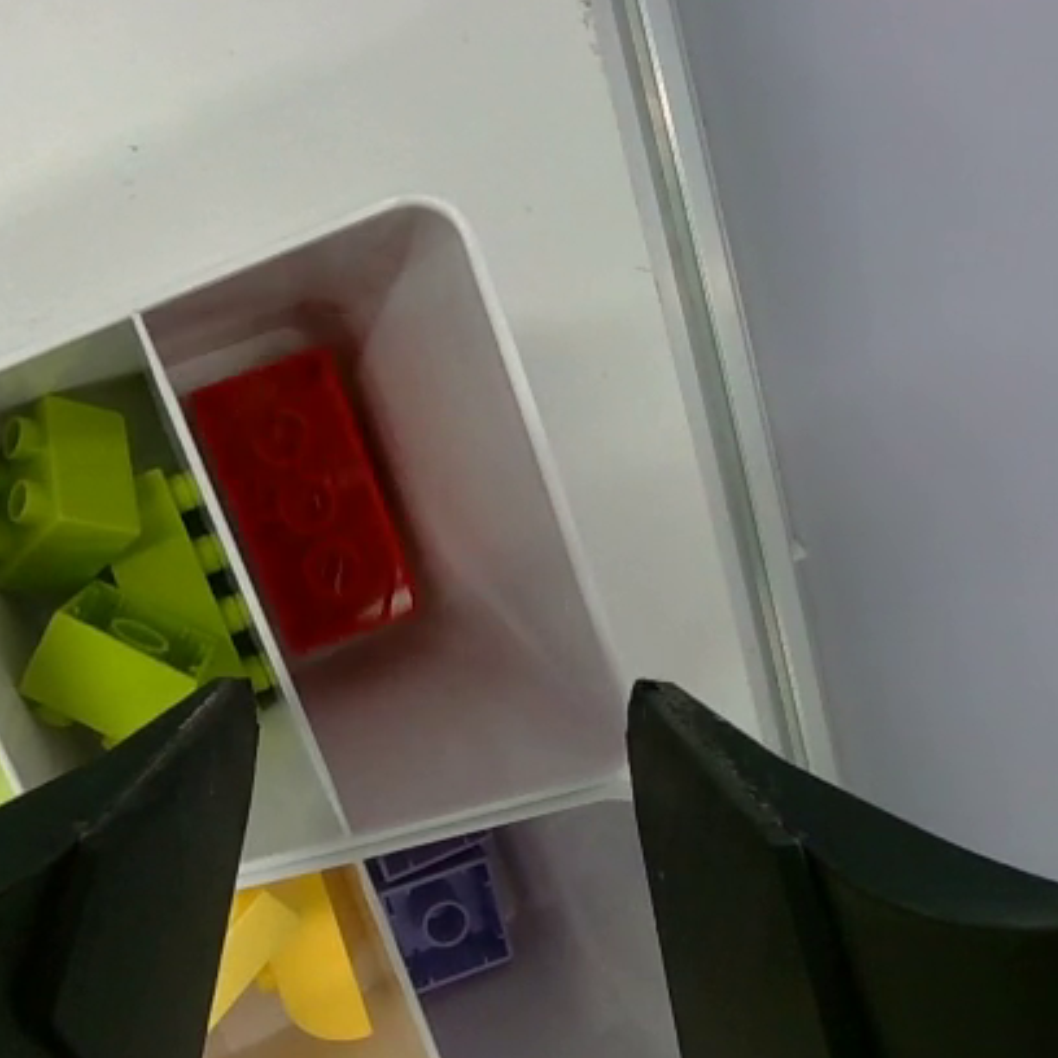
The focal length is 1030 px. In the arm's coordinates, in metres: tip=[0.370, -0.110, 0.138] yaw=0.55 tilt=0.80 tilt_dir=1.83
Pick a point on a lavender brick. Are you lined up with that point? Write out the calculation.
Lavender brick: at (447, 916)
Where the gripper would land if lowered vertically: (328, 608)
Offset right in the picture ≈ 0.034 m
Offset up in the picture ≈ -0.088 m
Picture right, in the arm's axes = (cos(yaw), sin(yaw)) = (cos(0.55), sin(0.55)) = (0.853, 0.523)
Picture up, in the arm's axes = (-sin(yaw), cos(yaw)) = (-0.523, 0.853)
Move = offset right × picture right + offset up × picture up = 0.034 × (0.853, 0.523) + (-0.088) × (-0.523, 0.853) = (0.075, -0.057) m
Goal = tip + move = (0.370, -0.110) + (0.075, -0.057) = (0.445, -0.167) m
Length of the move = √(0.075² + (-0.057)²) = 0.094 m
Lined up (within 0.02 m)? 0.094 ≥ 0.02, so no
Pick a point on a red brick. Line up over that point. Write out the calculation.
Red brick: at (296, 499)
Where the gripper would land if lowered vertically: (328, 608)
Offset right in the picture ≈ -0.007 m
Offset up in the picture ≈ 0.025 m
Picture right, in the arm's axes = (cos(yaw), sin(yaw)) = (cos(0.55), sin(0.55)) = (0.853, 0.523)
Picture up, in the arm's axes = (-sin(yaw), cos(yaw)) = (-0.523, 0.853)
Move = offset right × picture right + offset up × picture up = -0.007 × (0.853, 0.523) + 0.025 × (-0.523, 0.853) = (-0.019, 0.018) m
Goal = tip + move = (0.370, -0.110) + (-0.019, 0.018) = (0.351, -0.092) m
Length of the move = √((-0.019)² + 0.018²) = 0.026 m
Lined up already (within 0.02 m)? 0.026 ≥ 0.02, so no
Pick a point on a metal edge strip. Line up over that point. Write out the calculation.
Metal edge strip: at (706, 330)
Where the gripper would land if lowered vertically: (328, 608)
Offset right in the picture ≈ 0.133 m
Offset up in the picture ≈ 0.075 m
Picture right, in the arm's axes = (cos(yaw), sin(yaw)) = (cos(0.55), sin(0.55)) = (0.853, 0.523)
Picture up, in the arm's axes = (-sin(yaw), cos(yaw)) = (-0.523, 0.853)
Move = offset right × picture right + offset up × picture up = 0.133 × (0.853, 0.523) + 0.075 × (-0.523, 0.853) = (0.074, 0.134) m
Goal = tip + move = (0.370, -0.110) + (0.074, 0.134) = (0.444, 0.024) m
Length of the move = √(0.074² + 0.134²) = 0.153 m
Lined up already (within 0.02 m)? 0.153 ≥ 0.02, so no
